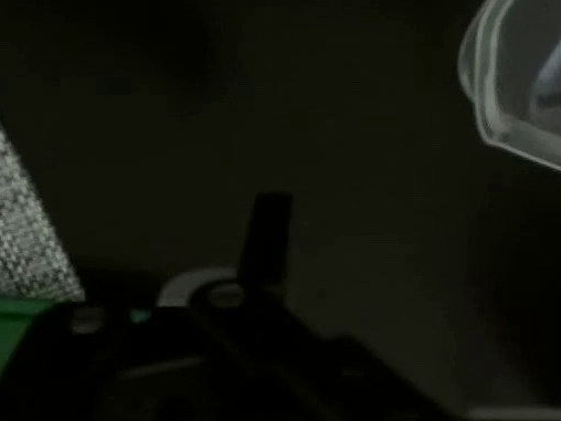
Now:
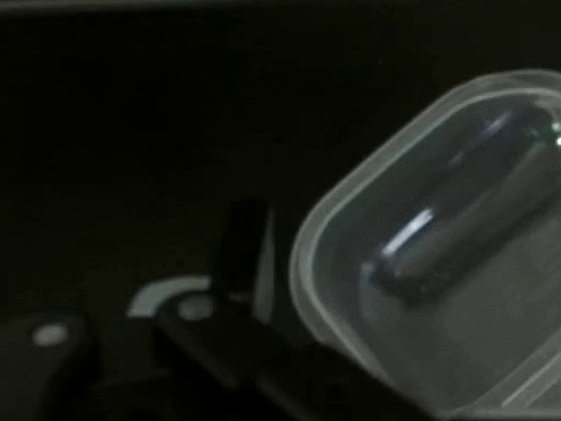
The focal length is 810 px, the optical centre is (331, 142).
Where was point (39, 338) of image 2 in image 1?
on the gripper
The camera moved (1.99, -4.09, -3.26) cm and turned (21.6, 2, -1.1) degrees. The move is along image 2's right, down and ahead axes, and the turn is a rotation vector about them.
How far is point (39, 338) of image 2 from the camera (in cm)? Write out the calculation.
Match in image 1: it moves with the camera, so can't triangulate
Depth by eye ≈ 10.5 cm
